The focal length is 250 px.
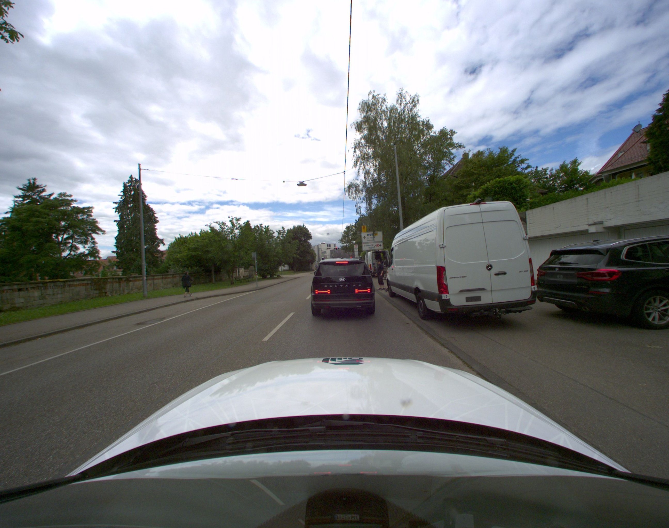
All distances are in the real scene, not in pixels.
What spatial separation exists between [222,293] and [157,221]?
142ft

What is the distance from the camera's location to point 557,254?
5.82m

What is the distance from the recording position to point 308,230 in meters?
62.1

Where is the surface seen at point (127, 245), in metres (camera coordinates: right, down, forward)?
(-37.59, -2.95, 44.45)

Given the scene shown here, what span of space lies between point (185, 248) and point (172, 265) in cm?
229

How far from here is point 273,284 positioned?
24.3 meters

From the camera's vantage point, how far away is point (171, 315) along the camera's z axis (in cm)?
975

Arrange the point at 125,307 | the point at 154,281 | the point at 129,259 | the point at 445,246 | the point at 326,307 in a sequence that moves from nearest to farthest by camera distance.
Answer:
the point at 445,246, the point at 326,307, the point at 125,307, the point at 154,281, the point at 129,259

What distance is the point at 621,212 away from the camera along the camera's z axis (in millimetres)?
8186

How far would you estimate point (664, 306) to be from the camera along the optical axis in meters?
4.49

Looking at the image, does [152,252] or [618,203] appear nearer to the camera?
[618,203]

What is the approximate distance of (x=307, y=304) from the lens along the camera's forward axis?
31.3 ft

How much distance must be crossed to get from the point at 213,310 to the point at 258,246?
23.7 m

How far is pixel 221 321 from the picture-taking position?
7.30 m

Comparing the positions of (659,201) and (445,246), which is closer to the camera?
(445,246)

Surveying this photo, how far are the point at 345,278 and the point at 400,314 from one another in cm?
209

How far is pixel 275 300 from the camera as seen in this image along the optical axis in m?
11.1

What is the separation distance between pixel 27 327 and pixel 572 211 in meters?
20.1

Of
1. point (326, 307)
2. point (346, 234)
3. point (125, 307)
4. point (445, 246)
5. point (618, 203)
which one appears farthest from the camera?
point (346, 234)

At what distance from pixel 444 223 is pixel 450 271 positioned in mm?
993

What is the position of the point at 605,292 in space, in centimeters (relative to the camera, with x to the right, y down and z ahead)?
(488, 54, 457)

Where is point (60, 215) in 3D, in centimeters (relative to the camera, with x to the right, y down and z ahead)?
(-4003, -674, 3599)

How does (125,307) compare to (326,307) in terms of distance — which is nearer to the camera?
(326,307)
